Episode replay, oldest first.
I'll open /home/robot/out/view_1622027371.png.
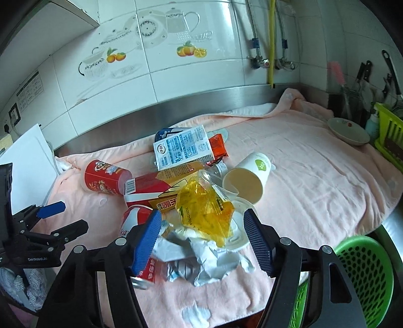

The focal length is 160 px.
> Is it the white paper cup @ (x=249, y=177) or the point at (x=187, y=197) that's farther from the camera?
Comparing the white paper cup @ (x=249, y=177) with the point at (x=187, y=197), the object at greater depth is the white paper cup @ (x=249, y=177).
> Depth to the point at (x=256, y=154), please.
From where the picture was taken, the point at (x=256, y=154) is about 267 millimeters away.
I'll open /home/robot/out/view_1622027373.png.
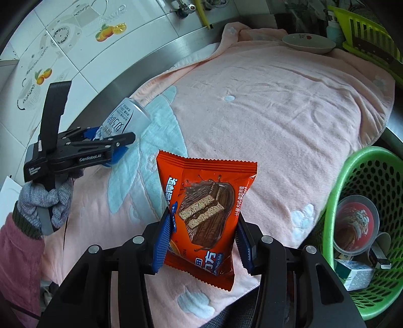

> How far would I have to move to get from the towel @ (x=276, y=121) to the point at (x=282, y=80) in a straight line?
The Euclidean distance from the towel @ (x=276, y=121) to the point at (x=282, y=80) measures 120 millimeters.
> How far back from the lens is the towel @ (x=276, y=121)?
Along the camera's viewing axis, the towel @ (x=276, y=121) is 186 millimeters out.
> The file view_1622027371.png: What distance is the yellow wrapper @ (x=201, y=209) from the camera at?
The distance between the lens and the yellow wrapper @ (x=201, y=209) is 144 millimeters.
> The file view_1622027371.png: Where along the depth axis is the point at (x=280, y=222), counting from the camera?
The camera sees the point at (x=280, y=222) at a depth of 210 millimeters.
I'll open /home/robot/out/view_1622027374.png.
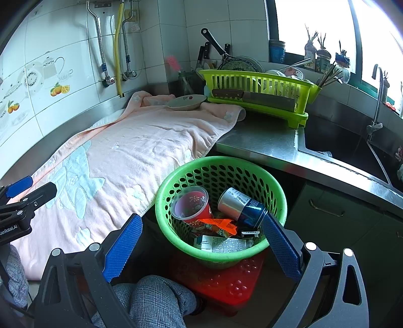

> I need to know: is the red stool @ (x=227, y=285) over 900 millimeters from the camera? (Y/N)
N
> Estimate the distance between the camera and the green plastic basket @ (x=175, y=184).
The distance from the camera to the green plastic basket @ (x=175, y=184) comes out to 370 millimeters.
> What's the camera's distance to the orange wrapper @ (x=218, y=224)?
The distance from the camera to the orange wrapper @ (x=218, y=224) comes out to 294 millimeters.
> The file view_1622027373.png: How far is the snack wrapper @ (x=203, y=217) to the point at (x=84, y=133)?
The 3D distance between the snack wrapper @ (x=203, y=217) and the point at (x=84, y=133) comes to 243 millimeters.
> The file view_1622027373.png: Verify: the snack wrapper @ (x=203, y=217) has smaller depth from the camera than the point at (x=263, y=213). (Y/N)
Y
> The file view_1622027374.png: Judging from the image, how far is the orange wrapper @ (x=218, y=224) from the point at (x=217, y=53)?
The orange wrapper @ (x=218, y=224) and the point at (x=217, y=53) sit about 855 millimeters from each other.
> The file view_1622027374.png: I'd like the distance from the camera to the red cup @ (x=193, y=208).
Along the camera's viewing axis, the red cup @ (x=193, y=208) is 365 millimeters out.
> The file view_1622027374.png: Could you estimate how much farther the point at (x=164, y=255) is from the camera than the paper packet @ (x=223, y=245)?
Behind the paper packet @ (x=223, y=245), at a greater camera distance, sits the point at (x=164, y=255), by 140 millimeters.
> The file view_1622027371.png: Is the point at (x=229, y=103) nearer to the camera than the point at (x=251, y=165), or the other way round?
From the camera's viewpoint, the closer of the point at (x=251, y=165) and the point at (x=229, y=103) is the point at (x=251, y=165).
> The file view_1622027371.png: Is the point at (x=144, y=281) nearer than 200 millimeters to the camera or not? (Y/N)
Y
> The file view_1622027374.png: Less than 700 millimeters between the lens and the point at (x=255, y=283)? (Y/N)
Y
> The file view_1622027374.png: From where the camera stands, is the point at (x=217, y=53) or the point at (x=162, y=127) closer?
Of the point at (x=217, y=53) and the point at (x=162, y=127), the one in front from the camera's view is the point at (x=162, y=127).
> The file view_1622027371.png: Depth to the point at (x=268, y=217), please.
By my estimate, the point at (x=268, y=217) is 222 millimeters from the camera.
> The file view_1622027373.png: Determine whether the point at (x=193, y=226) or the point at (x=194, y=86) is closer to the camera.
Out of the point at (x=193, y=226) and the point at (x=194, y=86), closest to the camera is the point at (x=193, y=226).
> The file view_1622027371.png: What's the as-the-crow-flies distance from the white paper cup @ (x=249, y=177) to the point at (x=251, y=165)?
The segment joining the white paper cup @ (x=249, y=177) and the point at (x=251, y=165) has a length of 20 millimeters.
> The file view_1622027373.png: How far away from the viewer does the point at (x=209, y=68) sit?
The estimated depth of the point at (x=209, y=68) from the camera is 361 millimeters.
